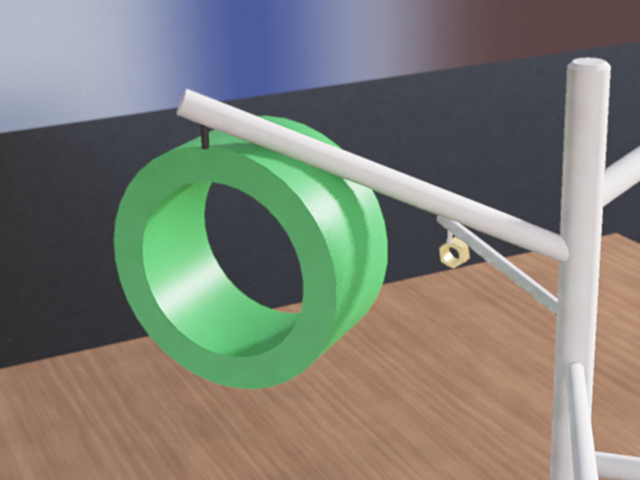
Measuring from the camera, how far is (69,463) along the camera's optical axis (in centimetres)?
90.9

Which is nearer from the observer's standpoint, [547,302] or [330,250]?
[330,250]

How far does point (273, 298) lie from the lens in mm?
3159

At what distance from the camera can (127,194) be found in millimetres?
494

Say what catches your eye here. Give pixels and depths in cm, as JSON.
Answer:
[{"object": "nut", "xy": [460, 247], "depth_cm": 60.2}]

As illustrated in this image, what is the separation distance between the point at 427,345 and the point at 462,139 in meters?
3.485

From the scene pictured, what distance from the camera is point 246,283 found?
326.1 centimetres

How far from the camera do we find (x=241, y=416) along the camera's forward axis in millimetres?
969

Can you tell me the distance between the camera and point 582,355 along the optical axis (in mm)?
514

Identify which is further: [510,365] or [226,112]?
[510,365]

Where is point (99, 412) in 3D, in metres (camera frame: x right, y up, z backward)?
(-0.181, -0.142, -0.983)

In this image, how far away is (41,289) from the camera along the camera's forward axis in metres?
3.266

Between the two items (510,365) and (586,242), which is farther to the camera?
(510,365)

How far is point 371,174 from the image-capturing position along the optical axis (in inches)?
18.73

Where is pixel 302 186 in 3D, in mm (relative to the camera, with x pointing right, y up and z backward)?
(-7, 21, -461)

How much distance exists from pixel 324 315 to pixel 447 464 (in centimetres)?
45.4

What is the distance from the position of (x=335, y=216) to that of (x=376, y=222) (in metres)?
0.031

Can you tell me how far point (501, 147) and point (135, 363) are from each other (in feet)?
11.345
